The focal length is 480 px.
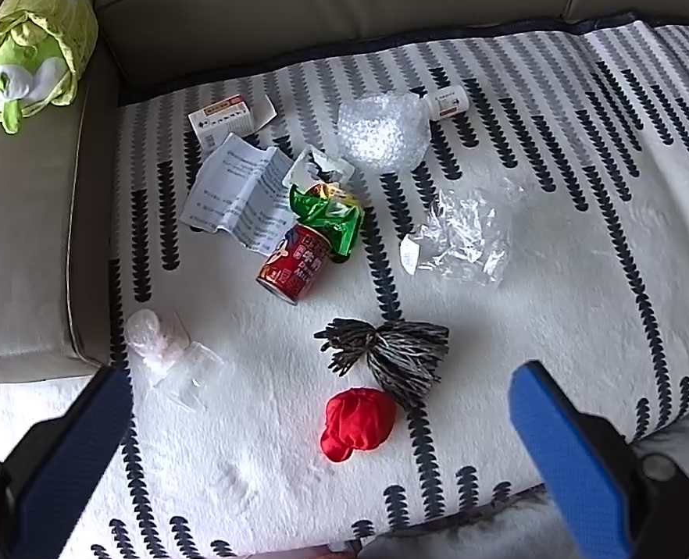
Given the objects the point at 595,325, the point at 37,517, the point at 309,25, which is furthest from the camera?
the point at 309,25

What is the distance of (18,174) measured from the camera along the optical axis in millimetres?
577

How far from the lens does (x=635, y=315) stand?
24.66 inches

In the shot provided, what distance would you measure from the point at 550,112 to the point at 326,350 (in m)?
0.554

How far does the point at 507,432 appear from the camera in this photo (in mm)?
586

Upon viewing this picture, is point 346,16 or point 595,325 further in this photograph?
point 346,16

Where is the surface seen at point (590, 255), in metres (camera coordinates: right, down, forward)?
(0.372, -0.029, 0.655)

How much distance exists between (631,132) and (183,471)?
36.41 inches

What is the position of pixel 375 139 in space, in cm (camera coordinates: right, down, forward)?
(4.4, -19.5, 64.9)

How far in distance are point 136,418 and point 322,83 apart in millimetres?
609

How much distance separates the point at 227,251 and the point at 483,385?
396 millimetres

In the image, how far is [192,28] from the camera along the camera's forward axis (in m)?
0.710

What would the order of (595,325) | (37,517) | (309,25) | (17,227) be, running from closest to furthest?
(37,517), (17,227), (595,325), (309,25)

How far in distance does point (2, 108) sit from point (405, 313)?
2.108 feet

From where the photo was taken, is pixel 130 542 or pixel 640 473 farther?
pixel 130 542

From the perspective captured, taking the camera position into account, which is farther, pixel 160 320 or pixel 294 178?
pixel 294 178

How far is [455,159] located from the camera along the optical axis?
2.326ft

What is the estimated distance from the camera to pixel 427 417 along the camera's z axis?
592 millimetres

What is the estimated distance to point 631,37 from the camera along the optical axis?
82.3 centimetres

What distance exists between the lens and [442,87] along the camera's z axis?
29.86 inches

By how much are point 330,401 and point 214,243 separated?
28.4 cm

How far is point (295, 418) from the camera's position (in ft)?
1.938

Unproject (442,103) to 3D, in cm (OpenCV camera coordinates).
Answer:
(15.5, -27.0, 69.8)
